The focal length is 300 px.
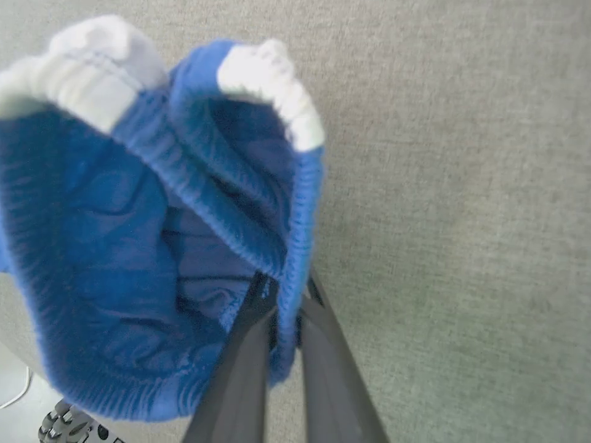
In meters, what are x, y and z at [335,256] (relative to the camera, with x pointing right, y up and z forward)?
(0.017, -0.016, 0.135)

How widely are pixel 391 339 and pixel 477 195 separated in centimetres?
6.6

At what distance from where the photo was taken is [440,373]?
0.383 ft

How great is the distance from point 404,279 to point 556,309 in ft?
0.167

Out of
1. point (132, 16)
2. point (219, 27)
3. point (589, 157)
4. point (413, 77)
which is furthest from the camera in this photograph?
point (132, 16)

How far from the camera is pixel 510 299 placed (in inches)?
4.36

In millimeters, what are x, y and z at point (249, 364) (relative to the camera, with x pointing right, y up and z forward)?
(-10, -30, 63)

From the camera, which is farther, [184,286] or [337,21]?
[337,21]

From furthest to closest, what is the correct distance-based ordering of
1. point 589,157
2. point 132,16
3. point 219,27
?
point 132,16
point 219,27
point 589,157

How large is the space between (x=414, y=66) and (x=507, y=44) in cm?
3.6

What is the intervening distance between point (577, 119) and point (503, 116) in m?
0.024

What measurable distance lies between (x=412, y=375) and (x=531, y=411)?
0.040 metres

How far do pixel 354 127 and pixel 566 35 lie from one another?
8.8 centimetres

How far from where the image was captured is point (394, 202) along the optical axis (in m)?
0.128

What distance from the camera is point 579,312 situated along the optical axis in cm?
10.3

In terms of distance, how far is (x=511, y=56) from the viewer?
0.121 m

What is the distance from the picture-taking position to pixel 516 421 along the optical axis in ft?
0.349

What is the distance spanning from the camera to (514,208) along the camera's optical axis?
0.113 meters

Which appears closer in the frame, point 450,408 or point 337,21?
point 450,408

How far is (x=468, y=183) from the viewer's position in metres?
0.119

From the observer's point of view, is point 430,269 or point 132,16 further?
point 132,16

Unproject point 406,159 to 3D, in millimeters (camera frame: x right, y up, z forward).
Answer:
(46, 26, 128)

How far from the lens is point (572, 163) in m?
0.109
